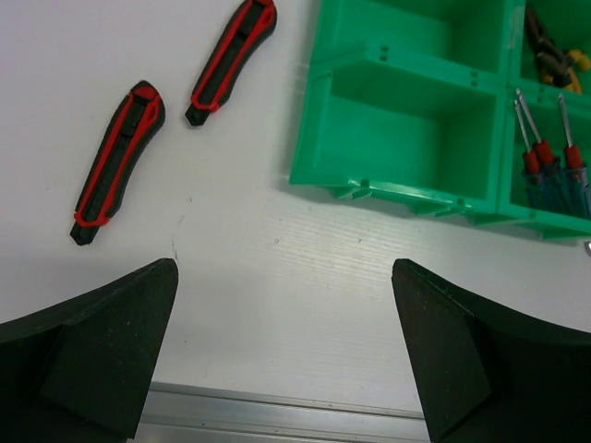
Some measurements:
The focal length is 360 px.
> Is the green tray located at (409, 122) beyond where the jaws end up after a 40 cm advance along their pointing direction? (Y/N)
N
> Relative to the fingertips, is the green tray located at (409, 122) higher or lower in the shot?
higher
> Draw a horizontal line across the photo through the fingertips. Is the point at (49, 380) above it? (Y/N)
N
